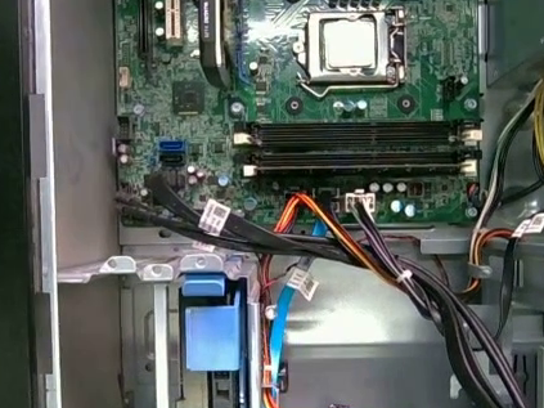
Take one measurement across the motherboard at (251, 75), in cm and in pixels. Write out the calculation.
Real size ≈ 24.3 cm
Edges: (117, 75), (477, 75)
Size in pixels = 477 - 117 = 360 px
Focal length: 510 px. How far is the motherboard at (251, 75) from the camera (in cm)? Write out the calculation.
Distance = focal length · real size / size in pixels = 510 · 24.3 / 360 = 34.4 cm
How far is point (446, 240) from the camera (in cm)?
35.1
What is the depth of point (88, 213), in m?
0.292
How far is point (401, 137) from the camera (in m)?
0.336
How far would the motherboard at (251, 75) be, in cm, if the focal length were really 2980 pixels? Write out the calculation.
Distance = focal length · real size / size in pixels = 2980 · 24.3 / 360 = 201.2 cm
